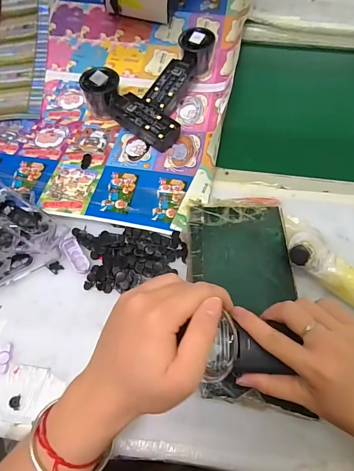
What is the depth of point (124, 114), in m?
0.45
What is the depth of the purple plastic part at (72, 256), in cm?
37.9
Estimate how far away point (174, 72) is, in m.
0.47
